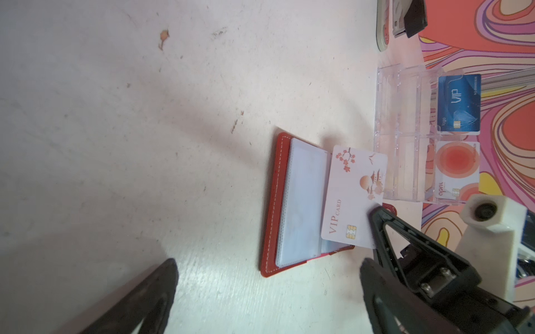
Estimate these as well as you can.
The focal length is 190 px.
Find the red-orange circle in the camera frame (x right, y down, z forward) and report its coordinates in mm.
(292, 7, 289)
